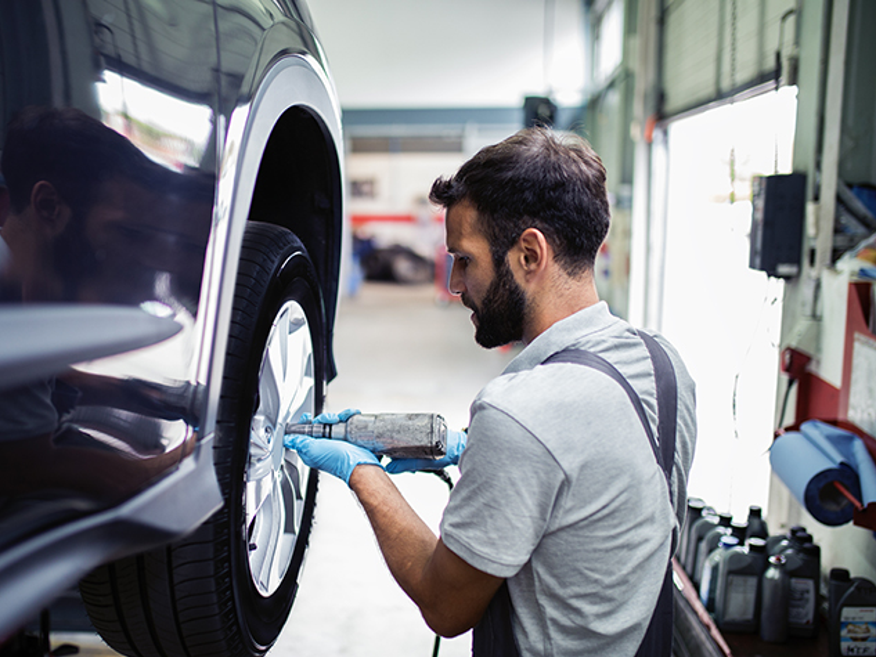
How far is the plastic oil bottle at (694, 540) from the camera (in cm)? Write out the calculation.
Edge pixels: (711, 508), (681, 565)
True span ≈ 22.5 cm
Span in the image = √((711 − 681)² + (565 − 508)²) = 64 px
Focal length ≈ 820 px
Distance = focal length × true span ÷ span in the image = 820 × 22.5 ÷ 64 = 288.3 cm
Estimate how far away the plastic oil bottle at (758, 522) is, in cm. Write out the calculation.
Edge pixels: (757, 505), (757, 537)
True span ≈ 10.5 cm
Span in the image = 537 − 505 = 32 px
Distance = focal length × true span ÷ span in the image = 820 × 10.5 ÷ 32 = 269.1 cm
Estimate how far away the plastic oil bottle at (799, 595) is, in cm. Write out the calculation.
Edge pixels: (802, 545), (806, 637)
True span ≈ 26.9 cm
Span in the image = √((806 − 802)² + (637 − 545)²) = 92 px
Distance = focal length × true span ÷ span in the image = 820 × 26.9 ÷ 92 = 239.8 cm
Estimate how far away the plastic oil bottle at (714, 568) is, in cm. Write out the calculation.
Edge pixels: (732, 535), (706, 609)
True span ≈ 24.6 cm
Span in the image = √((732 − 706)² + (609 − 535)²) = 78 px
Distance = focal length × true span ÷ span in the image = 820 × 24.6 ÷ 78 = 258.6 cm
